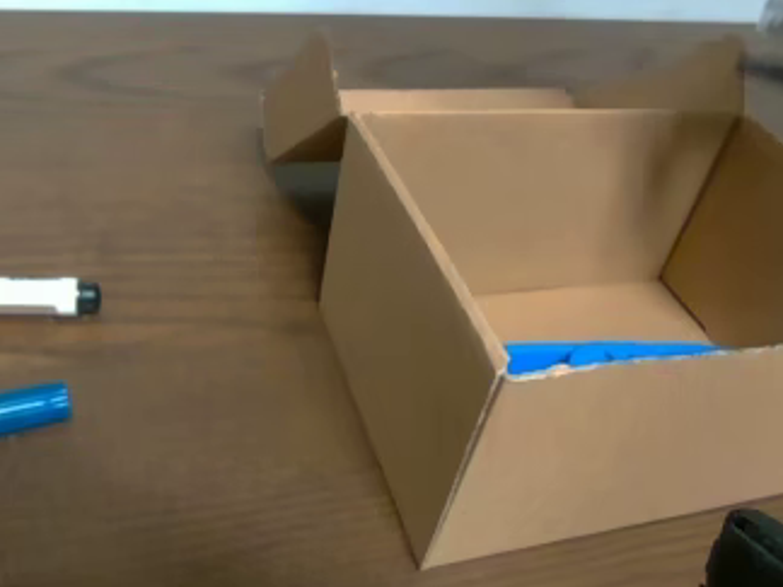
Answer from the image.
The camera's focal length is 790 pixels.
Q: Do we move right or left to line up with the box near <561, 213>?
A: right
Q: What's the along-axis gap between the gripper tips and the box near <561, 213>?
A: 10.6in
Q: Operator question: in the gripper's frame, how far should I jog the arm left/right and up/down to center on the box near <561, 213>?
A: right: 4.0in and down: 2.5in
